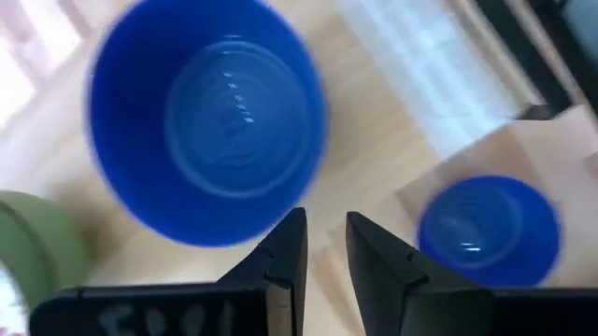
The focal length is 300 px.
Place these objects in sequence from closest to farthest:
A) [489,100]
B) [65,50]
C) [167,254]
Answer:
1. [489,100]
2. [167,254]
3. [65,50]

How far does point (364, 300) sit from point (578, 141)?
328 mm

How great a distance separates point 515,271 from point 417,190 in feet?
0.39

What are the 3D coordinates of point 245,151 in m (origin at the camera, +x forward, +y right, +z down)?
(0.187, -0.035, -0.012)

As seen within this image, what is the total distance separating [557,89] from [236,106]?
16.0 centimetres

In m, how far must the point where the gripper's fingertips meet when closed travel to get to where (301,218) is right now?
0.02

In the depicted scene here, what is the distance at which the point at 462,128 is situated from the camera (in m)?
0.16

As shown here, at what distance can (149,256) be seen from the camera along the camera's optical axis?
0.25 m

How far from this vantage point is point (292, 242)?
77mm

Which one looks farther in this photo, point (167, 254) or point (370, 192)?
point (167, 254)

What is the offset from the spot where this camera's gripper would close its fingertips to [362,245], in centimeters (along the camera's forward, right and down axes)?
(-2.8, 0.6, 0.1)

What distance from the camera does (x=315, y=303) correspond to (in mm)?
363

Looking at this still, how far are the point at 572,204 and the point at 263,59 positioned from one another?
325 mm

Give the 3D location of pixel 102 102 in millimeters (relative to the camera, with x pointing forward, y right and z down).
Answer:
(158, -105, -36)

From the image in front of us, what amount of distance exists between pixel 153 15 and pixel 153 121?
58 mm

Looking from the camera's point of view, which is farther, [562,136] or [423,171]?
[562,136]

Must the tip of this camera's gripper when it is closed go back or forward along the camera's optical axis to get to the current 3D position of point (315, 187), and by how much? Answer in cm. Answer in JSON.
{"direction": "forward", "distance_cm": 7.6}

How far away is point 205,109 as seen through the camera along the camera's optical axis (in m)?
0.19

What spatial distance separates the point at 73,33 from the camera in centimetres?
34.1

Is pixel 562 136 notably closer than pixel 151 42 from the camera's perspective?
No

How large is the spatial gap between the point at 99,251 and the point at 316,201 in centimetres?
19.9

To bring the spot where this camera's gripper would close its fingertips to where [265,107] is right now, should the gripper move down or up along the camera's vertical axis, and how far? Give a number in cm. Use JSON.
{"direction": "up", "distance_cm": 5.7}

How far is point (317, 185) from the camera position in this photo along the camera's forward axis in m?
0.18

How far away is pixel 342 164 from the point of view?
181mm

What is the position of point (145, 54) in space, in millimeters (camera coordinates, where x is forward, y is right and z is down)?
(164, -86, -64)

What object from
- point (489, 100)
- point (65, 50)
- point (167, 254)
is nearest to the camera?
point (489, 100)

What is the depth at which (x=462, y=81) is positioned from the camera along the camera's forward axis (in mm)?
161
